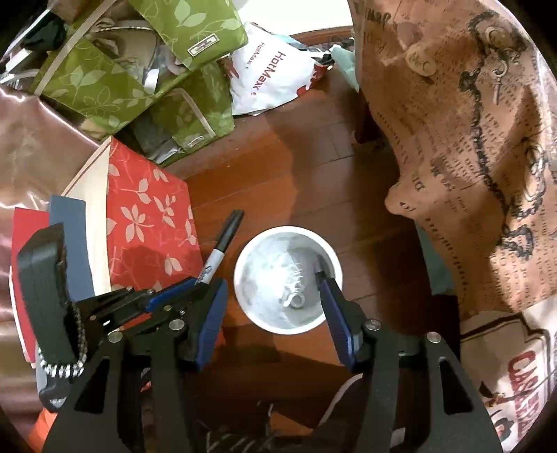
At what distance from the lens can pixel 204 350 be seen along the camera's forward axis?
0.07m

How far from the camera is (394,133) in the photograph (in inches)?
9.62

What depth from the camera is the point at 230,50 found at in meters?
0.30

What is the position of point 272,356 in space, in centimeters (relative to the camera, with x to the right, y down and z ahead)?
(0.1, 33.4, 50.0)

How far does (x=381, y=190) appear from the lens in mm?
505

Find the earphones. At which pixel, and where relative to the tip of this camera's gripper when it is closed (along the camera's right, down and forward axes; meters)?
[291, 286], offset (0.047, 0.099, 0.376)

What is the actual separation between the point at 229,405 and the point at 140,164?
2.396 ft

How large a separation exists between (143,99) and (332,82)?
608 mm

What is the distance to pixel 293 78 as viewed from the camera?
0.54 metres

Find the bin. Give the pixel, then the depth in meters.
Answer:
(244, 265), 0.382 meters

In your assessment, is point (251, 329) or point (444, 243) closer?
point (444, 243)

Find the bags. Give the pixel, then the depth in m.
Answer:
[142,82], 0.301 m

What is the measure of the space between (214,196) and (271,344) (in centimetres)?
45.0

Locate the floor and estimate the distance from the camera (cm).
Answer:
[299, 167], 57.4 cm

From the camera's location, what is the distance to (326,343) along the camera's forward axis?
47.3 cm

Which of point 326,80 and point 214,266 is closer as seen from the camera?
point 214,266

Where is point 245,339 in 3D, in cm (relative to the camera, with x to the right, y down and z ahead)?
(-7.2, 29.6, 52.7)

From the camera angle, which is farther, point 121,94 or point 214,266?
point 121,94

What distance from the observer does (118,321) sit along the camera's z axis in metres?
0.14

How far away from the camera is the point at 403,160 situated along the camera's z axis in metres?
0.23

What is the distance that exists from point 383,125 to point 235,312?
0.54m
